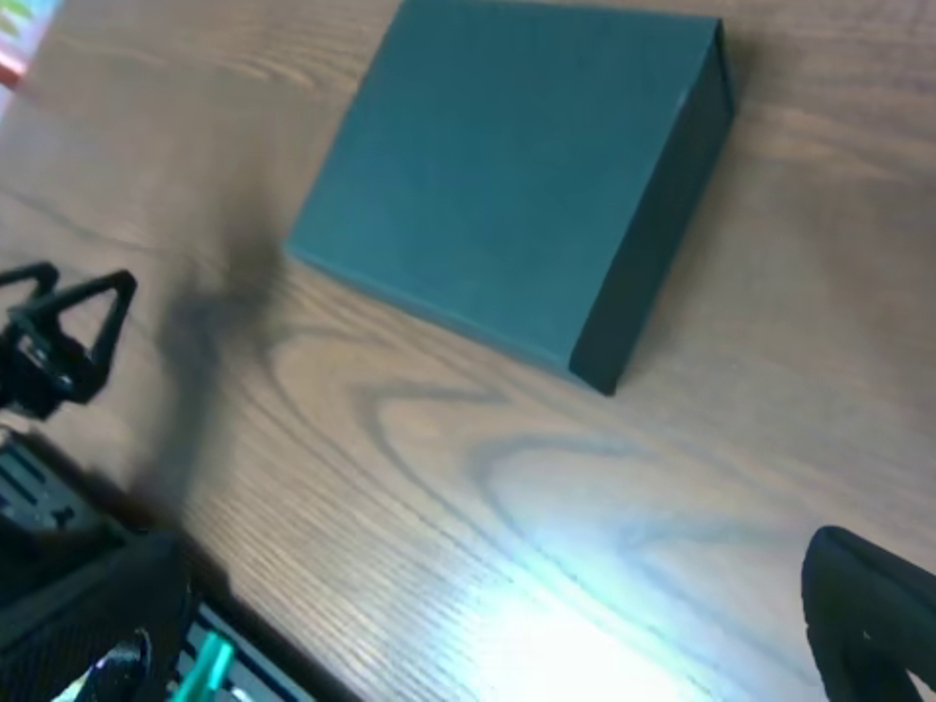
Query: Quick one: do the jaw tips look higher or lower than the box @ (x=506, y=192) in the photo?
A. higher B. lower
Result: B.
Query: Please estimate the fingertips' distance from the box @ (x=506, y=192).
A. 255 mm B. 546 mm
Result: A.
